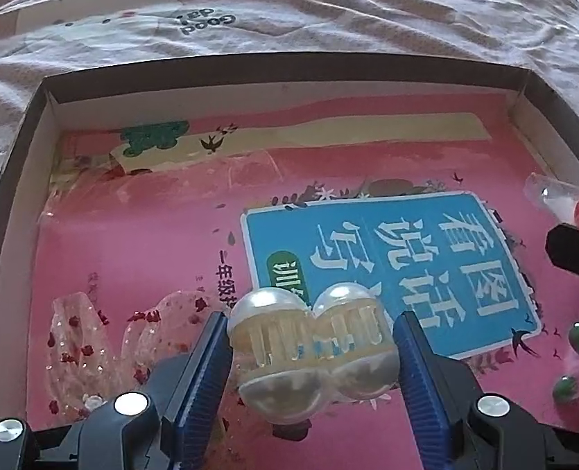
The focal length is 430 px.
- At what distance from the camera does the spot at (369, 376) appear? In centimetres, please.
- 10.1 cm.
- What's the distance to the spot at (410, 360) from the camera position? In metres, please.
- 0.096 m.
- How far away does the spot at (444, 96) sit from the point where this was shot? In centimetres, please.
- 24.5 cm.
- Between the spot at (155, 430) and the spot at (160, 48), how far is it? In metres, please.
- 0.270 m.
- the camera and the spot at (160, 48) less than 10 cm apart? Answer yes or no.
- No.
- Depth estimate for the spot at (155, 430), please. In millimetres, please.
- 75 mm.
